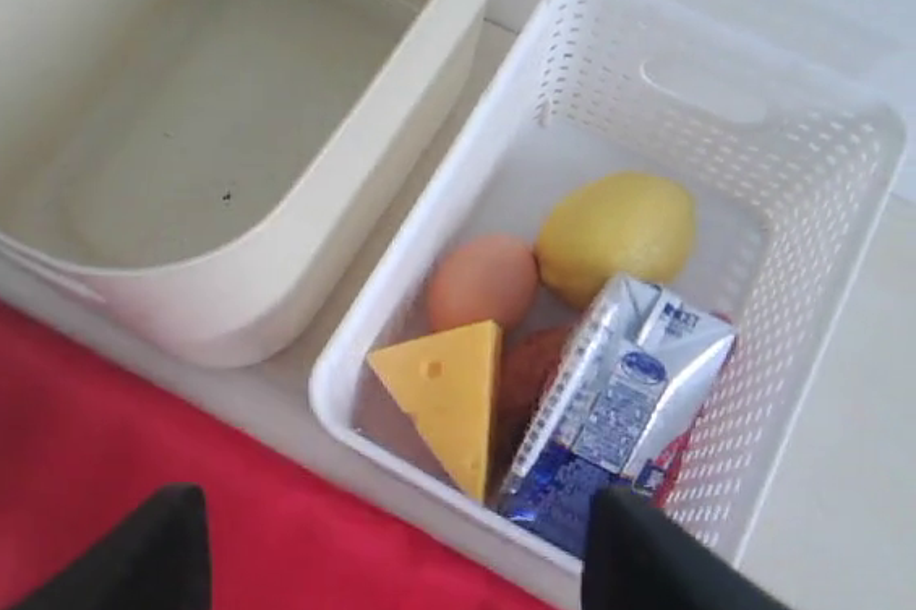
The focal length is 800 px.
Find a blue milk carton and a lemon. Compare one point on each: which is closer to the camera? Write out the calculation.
Blue milk carton: at (616, 409), depth: about 27.6 cm
Lemon: at (616, 236), depth: about 31.5 cm
Comparison: 27.6 < 31.5
Closer: blue milk carton
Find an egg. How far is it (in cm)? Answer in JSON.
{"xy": [482, 279], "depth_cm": 32.8}
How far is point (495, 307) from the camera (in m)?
0.33
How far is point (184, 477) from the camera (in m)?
0.33
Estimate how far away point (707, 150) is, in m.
0.36
